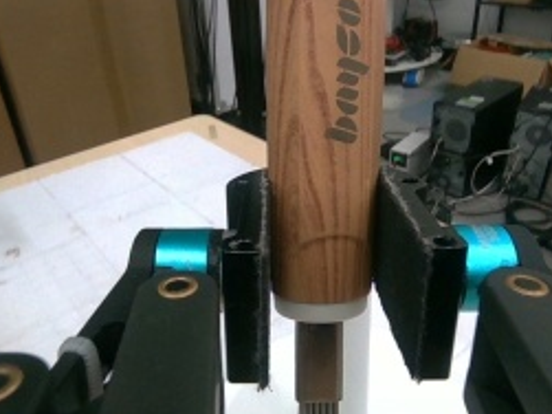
[request] which of point (14, 18) and point (95, 274) does the camera see from farther away
[reply] Point (14, 18).
[request] which of point (56, 100) and point (456, 78) does the camera see from farther away
[reply] Point (456, 78).
[request] which of point (526, 137) and point (335, 3) does the camera see from farther away
[reply] Point (526, 137).
[request] What's the range from the camera to point (520, 135) in cm?
[reply] 170 centimeters.
[request] How far would I have to move to get from point (95, 274) to point (14, 18) in a straight line in cm?
[reply] 160 centimeters.
